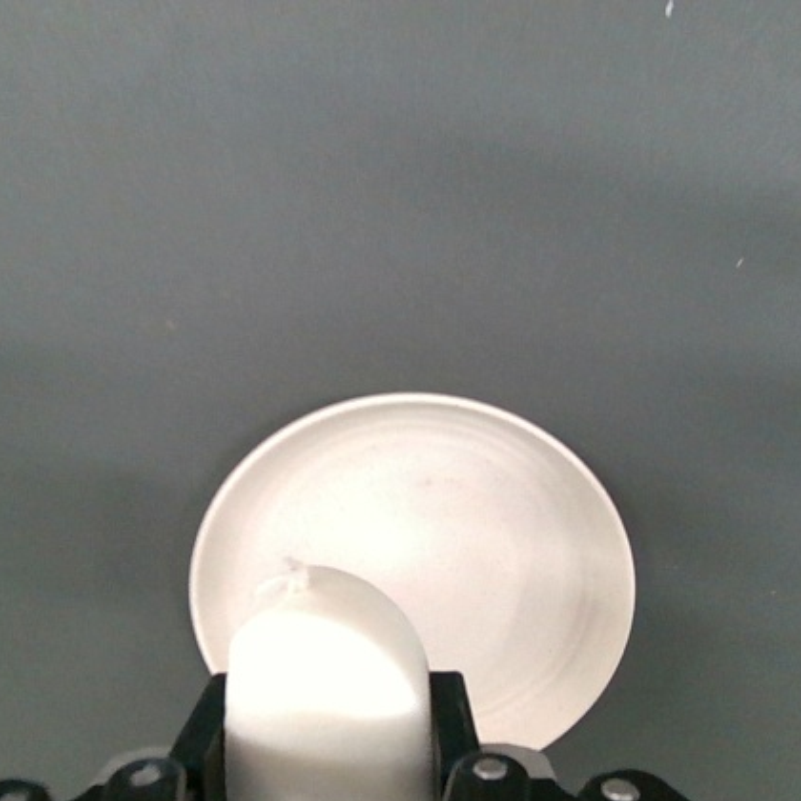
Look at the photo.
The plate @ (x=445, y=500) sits 34 cm from the camera.
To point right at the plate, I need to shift 4 cm right and 3 cm up.
